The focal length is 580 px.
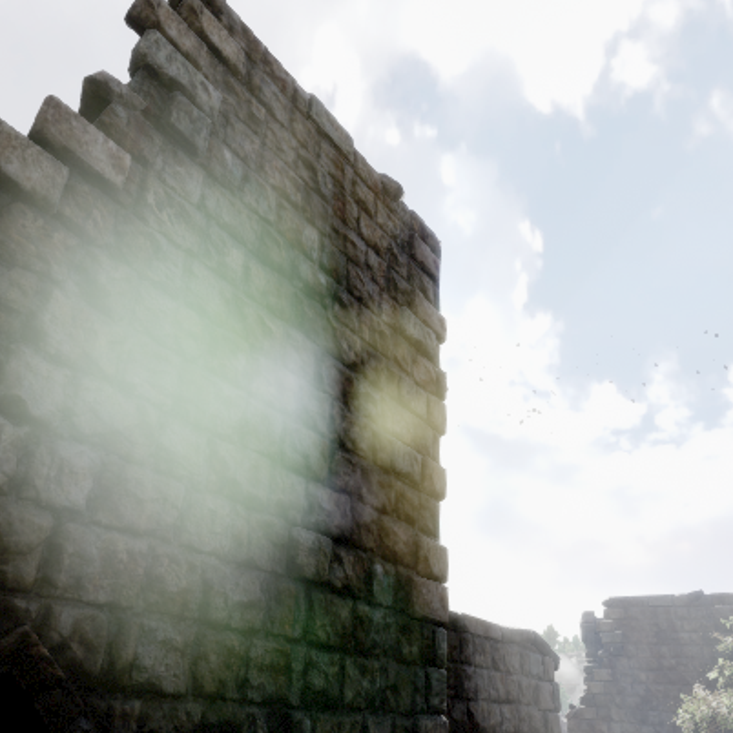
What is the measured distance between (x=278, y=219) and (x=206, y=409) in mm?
2102

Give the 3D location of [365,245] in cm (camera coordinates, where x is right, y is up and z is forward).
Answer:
(-3, 132, 652)

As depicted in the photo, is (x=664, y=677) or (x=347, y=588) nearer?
(x=347, y=588)

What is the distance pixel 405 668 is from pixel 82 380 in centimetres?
368

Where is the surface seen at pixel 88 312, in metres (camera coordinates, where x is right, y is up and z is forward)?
(-1.69, 0.32, 3.51)

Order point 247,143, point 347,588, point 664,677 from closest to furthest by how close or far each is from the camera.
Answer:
point 347,588, point 247,143, point 664,677

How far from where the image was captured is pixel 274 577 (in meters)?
4.09

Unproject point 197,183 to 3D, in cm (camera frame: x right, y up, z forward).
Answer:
(-133, 142, 462)

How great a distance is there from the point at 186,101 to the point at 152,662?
13.2 feet

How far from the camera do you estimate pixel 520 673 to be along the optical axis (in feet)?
30.0

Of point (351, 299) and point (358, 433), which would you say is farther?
point (351, 299)

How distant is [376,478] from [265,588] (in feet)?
5.72

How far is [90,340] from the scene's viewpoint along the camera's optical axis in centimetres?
346

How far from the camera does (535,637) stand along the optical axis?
9.84m

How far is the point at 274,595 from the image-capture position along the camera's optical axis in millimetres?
4045

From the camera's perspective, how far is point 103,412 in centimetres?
339

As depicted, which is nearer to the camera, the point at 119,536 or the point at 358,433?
the point at 119,536

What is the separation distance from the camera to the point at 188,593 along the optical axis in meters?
3.49

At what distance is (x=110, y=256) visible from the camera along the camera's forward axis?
3754 millimetres

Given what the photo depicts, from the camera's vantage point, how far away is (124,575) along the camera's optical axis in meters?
3.20

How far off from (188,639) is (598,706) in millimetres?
21681

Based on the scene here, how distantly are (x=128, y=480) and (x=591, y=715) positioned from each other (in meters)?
22.3

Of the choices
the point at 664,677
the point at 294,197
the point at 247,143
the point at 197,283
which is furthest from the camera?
the point at 664,677
